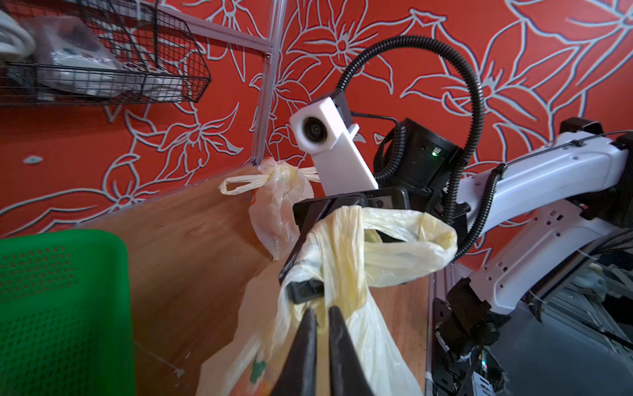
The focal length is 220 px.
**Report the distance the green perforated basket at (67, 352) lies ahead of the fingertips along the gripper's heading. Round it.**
About 4 inches, forward only.

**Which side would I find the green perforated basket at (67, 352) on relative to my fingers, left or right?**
Pretty sure it's left.

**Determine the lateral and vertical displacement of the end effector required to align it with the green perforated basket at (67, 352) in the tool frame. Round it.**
The gripper should go 12 inches to the left and 8 inches down.

